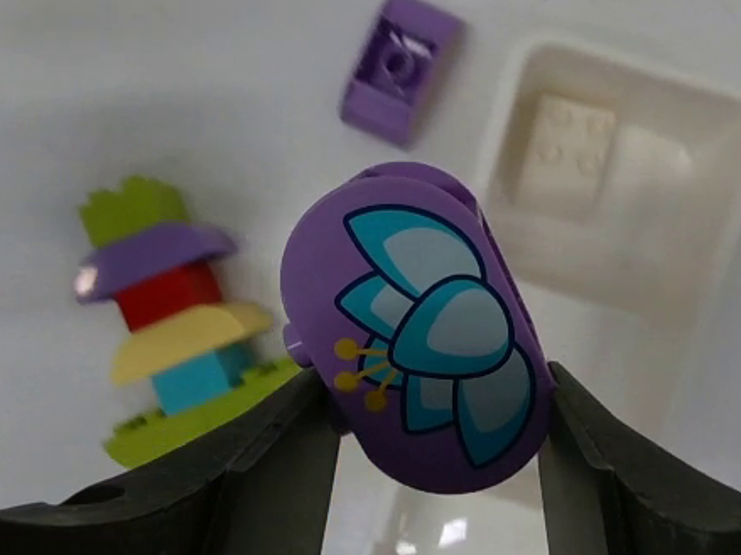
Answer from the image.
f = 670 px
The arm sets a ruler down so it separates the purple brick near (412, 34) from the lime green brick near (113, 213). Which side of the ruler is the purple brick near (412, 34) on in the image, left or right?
right

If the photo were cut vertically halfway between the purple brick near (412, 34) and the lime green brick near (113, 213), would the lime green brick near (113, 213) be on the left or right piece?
left

